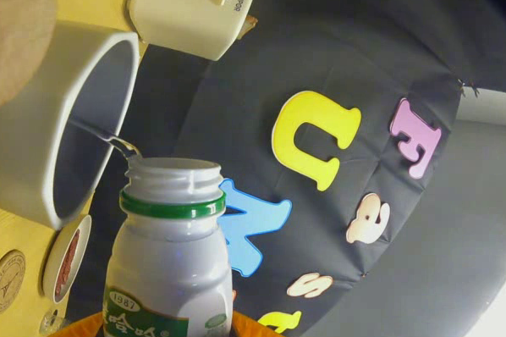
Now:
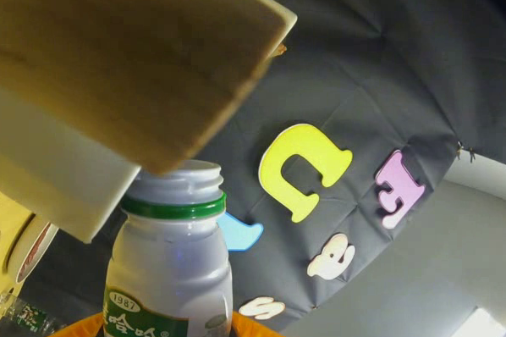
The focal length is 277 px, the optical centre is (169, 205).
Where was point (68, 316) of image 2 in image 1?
hidden
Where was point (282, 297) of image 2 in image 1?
[327, 270]
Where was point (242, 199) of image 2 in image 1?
[263, 178]
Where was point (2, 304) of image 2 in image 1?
[49, 327]
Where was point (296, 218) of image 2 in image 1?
[322, 186]
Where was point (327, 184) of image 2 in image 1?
[343, 146]
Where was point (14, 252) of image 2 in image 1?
[46, 274]
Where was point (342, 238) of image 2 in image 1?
[373, 197]
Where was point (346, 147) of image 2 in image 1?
[352, 106]
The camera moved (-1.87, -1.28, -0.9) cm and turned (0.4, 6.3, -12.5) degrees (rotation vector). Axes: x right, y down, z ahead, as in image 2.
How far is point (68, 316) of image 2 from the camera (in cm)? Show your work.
Same point in image 1: hidden, so can't triangulate
Depth by eye ~ 102.7 cm
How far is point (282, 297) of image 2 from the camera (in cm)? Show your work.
Same point in image 1: (327, 270)
Lens distortion: too large to triangulate
Depth by eye ~ 109.0 cm
